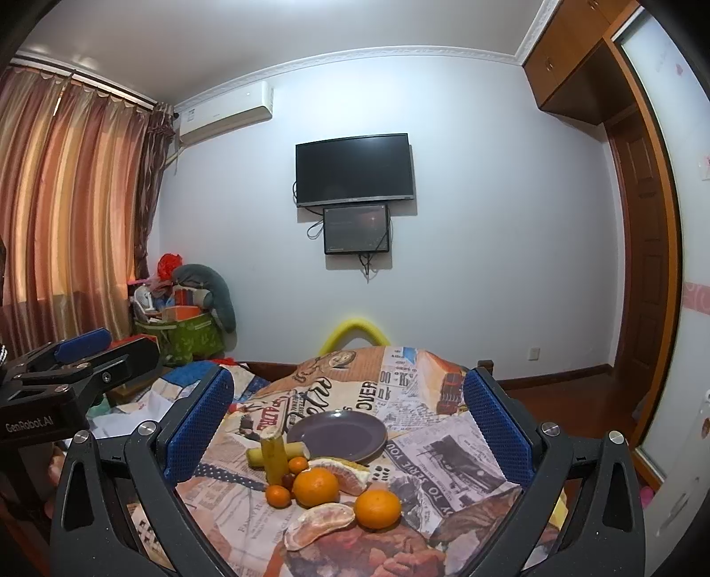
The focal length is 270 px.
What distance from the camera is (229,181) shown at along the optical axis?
1.78 meters

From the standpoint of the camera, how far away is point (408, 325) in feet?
5.54

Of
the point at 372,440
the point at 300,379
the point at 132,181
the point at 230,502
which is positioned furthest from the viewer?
the point at 132,181

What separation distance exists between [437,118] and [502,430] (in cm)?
193.1

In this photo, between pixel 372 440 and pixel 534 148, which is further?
pixel 534 148

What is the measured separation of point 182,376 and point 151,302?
99.6 cm

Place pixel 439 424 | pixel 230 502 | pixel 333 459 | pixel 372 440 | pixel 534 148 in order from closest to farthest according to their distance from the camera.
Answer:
pixel 230 502, pixel 333 459, pixel 372 440, pixel 439 424, pixel 534 148

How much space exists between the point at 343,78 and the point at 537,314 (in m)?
2.14

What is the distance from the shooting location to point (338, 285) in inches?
68.19

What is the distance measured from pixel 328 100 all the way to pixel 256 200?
2.901ft

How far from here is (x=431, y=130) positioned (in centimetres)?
149.8

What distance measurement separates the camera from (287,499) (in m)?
0.30

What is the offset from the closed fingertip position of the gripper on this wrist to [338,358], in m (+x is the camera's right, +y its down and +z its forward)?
(-0.030, 0.177, 0.777)

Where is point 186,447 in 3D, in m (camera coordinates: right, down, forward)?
(-0.054, 0.051, 0.070)

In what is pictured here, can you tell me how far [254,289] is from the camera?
1.83 metres

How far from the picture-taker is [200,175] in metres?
1.82

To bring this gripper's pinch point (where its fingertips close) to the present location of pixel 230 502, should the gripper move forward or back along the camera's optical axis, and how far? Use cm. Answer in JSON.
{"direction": "forward", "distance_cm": 15.7}

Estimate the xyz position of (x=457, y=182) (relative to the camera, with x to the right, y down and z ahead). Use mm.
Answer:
(690, -704, 1521)

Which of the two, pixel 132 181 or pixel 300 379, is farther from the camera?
pixel 132 181

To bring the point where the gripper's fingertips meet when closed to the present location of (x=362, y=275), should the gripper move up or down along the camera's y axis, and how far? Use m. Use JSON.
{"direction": "up", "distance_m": 0.156}

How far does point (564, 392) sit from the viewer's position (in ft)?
4.60

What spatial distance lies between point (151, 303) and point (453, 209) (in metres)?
2.17

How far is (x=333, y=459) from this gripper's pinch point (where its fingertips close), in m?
0.33

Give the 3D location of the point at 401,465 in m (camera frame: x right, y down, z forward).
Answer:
(0.093, 0.292, 0.399)

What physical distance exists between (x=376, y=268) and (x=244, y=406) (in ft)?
4.07

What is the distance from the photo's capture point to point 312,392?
688 mm

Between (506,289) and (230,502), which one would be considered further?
(506,289)
